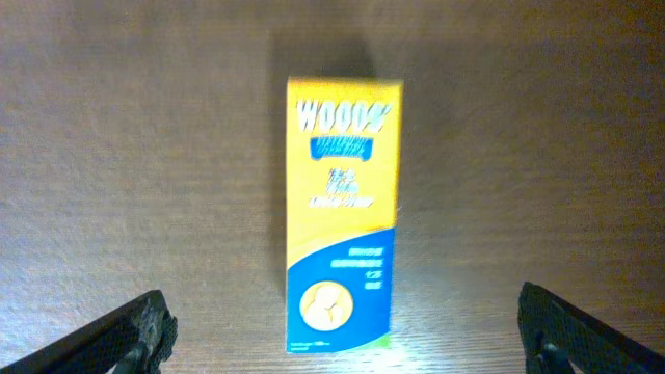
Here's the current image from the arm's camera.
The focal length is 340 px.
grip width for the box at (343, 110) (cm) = 5
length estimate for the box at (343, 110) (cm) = 14
